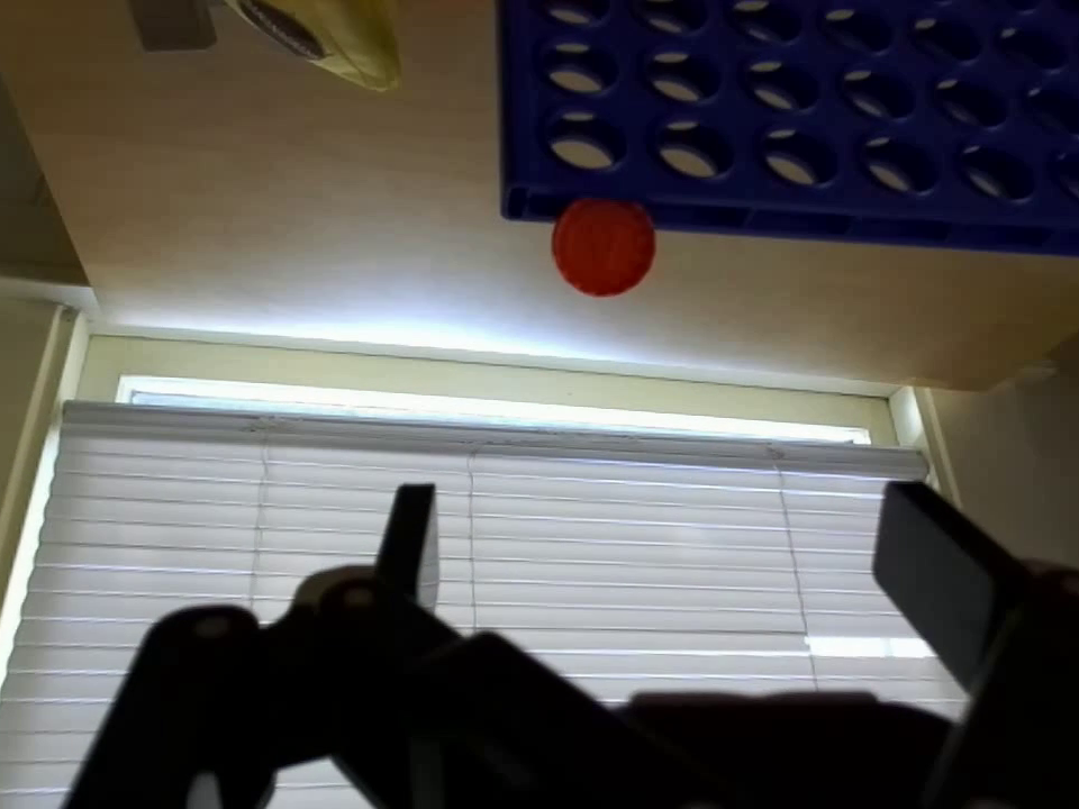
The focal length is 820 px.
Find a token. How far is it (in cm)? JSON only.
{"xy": [603, 247], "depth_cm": 24.3}
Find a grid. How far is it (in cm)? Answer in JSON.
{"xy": [836, 124], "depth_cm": 27.2}
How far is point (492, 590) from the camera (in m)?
0.752
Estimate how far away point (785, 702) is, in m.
0.096
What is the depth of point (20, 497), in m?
0.688
